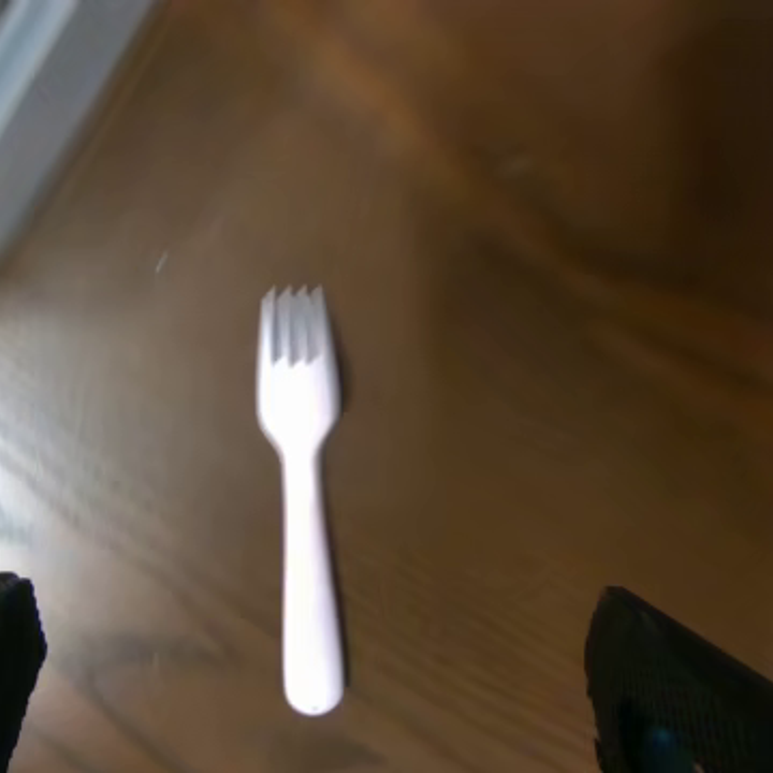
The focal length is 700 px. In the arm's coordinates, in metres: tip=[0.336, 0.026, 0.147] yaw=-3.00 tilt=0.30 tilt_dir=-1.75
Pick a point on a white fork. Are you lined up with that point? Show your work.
White fork: pixel (297, 368)
Where the gripper would land: (264, 425)
Offset right in the picture: about 0.011 m
Offset up in the picture: about 0.020 m
Picture right, in the arm's axes = (cos(yaw), sin(yaw)) = (cos(-3.00), sin(-3.00)) = (-0.990, -0.141)
Picture up, in the arm's axes = (-sin(yaw), cos(yaw)) = (0.141, -0.990)
Move = offset right * picture right + offset up * picture up = 0.011 * (-0.990, -0.141) + 0.020 * (0.141, -0.990) = (-0.008, -0.021) m
New position = tip + move = (0.336, 0.026) + (-0.008, -0.021) = (0.328, 0.005) m
Distance to move = sqrt((-0.008)^2 + (-0.021)^2) = 0.022 m
Lined up (within 0.02 m)? 0.022 >= 0.02, so no
